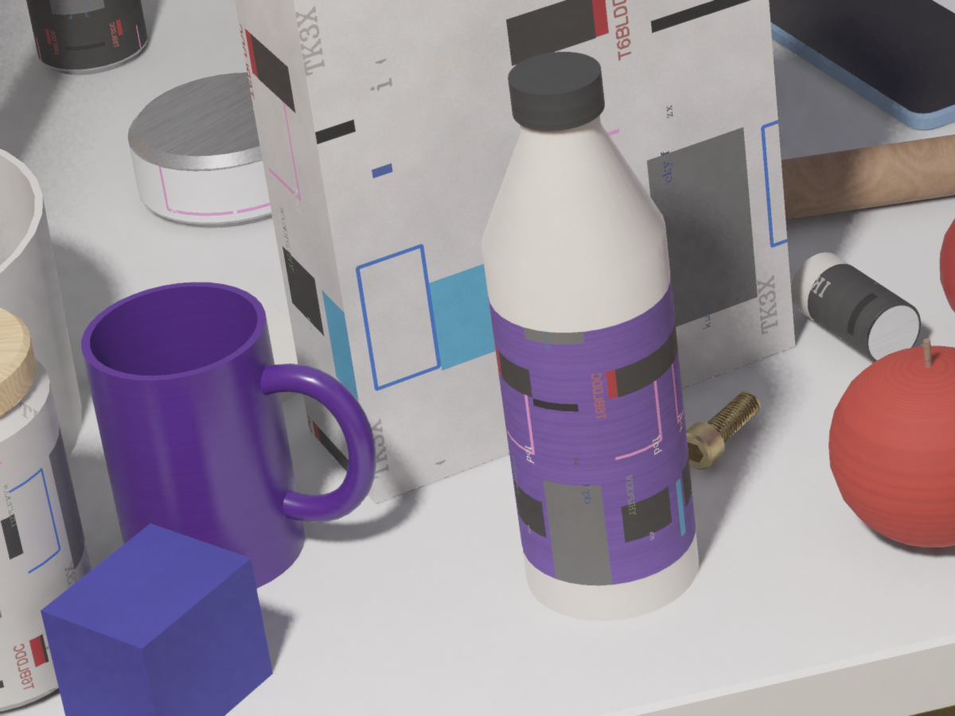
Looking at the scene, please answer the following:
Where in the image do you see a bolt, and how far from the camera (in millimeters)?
[719,430], 1166 millimeters

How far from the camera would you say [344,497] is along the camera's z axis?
1120 millimetres

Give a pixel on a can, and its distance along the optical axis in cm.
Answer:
(201,154), 134.7 cm

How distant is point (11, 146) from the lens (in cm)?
145.3

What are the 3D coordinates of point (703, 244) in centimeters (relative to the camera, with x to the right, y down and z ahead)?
(8.4, -4.2, 118.6)

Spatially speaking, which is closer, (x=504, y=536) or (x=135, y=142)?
(x=504, y=536)

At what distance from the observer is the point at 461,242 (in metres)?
1.14

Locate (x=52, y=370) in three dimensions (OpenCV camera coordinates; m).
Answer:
(-0.161, 0.005, 1.202)

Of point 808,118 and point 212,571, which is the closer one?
point 212,571

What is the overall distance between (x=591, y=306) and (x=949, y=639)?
168mm

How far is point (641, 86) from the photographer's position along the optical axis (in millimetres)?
1142

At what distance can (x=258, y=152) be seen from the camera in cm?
134.7

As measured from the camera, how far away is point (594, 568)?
1082mm

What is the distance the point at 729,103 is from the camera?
1.16 metres

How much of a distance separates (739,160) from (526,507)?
173mm

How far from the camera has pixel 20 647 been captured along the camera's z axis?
107.3 cm

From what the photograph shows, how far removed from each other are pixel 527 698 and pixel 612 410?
10.1 centimetres

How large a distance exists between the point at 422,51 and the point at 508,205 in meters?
0.09

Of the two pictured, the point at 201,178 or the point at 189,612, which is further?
the point at 201,178
